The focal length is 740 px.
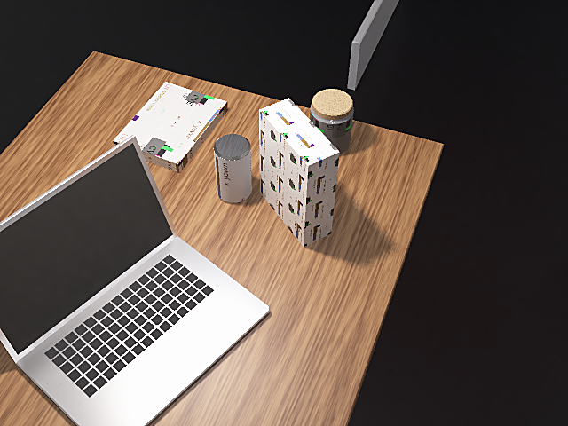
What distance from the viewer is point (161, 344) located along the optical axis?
1.167 m

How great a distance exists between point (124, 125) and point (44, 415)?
2.082 ft

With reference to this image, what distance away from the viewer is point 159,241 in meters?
1.283

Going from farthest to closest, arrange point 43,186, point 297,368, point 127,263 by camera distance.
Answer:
point 43,186, point 127,263, point 297,368

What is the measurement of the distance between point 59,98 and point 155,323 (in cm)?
62.4

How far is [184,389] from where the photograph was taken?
1.119 metres

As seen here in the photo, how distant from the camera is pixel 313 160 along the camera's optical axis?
1.162m

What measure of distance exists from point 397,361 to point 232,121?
3.258 feet

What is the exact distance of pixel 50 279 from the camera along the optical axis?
1.149 m

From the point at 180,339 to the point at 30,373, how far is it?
0.232 meters

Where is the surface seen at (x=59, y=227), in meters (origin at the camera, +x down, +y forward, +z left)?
(0.023, 1.138, 0.347)

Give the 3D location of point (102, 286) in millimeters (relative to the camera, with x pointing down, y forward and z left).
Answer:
(121, 1222, 301)

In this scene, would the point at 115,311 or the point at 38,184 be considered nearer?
the point at 115,311

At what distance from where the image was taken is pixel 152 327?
118.7 centimetres

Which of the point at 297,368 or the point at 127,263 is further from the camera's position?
the point at 127,263

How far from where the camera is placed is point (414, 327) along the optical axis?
223.6cm

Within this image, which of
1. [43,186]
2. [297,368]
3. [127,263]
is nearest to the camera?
[297,368]

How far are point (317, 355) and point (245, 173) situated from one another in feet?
1.170

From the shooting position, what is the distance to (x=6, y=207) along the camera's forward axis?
4.473 feet

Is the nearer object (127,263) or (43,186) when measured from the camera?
(127,263)

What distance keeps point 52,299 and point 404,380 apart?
1.243 meters

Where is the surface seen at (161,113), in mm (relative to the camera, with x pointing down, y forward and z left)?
(-203, 1499, 248)

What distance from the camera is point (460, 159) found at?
2708 mm
